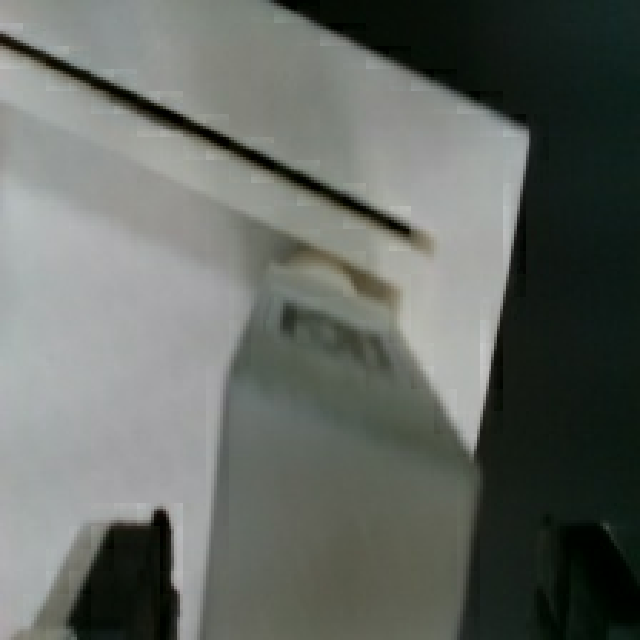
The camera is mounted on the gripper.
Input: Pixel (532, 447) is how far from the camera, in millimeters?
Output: 157 mm.
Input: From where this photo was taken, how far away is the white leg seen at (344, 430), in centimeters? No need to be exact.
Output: 6 cm.
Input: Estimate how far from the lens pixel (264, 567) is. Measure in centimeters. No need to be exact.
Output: 6 cm.
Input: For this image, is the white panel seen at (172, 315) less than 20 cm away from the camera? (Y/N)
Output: Y.
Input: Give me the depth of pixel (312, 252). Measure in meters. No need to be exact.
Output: 0.13 m.
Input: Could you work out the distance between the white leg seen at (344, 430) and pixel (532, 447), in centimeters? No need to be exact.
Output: 12 cm.
